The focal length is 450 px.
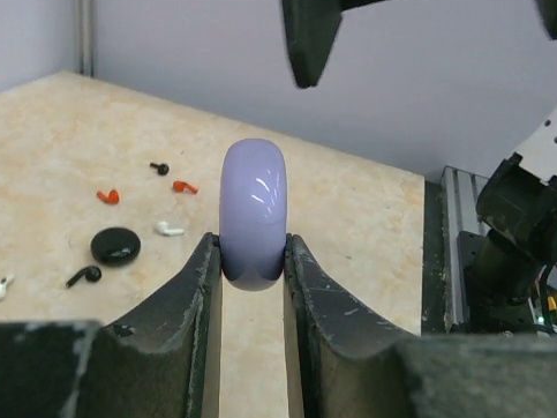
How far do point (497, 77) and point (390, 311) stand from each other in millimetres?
449

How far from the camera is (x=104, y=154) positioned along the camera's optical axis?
2.028ft

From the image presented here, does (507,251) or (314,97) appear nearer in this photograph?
(507,251)

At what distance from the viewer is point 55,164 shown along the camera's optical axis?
1.876ft

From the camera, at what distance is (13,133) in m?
0.614

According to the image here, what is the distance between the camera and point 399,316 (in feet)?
1.535

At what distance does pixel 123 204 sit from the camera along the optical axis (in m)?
0.529

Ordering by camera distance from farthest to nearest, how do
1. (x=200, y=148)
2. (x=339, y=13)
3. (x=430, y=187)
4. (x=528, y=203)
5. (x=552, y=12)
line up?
(x=430, y=187)
(x=200, y=148)
(x=528, y=203)
(x=339, y=13)
(x=552, y=12)

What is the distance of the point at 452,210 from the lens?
2.214ft

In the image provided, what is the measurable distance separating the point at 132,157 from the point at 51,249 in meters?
0.214

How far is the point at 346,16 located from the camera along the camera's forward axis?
2.363ft

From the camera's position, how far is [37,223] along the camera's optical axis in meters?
0.471

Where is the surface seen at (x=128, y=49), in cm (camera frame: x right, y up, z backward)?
(-29.4, 31.3, -85.2)

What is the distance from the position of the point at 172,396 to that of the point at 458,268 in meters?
0.546

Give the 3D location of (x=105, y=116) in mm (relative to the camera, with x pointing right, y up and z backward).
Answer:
(-285, 152, -718)

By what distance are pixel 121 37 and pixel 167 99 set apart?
0.148m

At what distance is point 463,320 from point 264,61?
53.4cm

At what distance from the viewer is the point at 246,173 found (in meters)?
0.132

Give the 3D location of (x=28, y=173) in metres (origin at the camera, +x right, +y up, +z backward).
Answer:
(-0.313, 0.044, -0.542)

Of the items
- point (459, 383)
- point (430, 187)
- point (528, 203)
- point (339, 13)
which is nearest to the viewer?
point (459, 383)

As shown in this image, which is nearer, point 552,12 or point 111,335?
point 111,335

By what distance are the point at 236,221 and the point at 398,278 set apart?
0.424 meters

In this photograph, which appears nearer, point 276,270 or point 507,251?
point 276,270
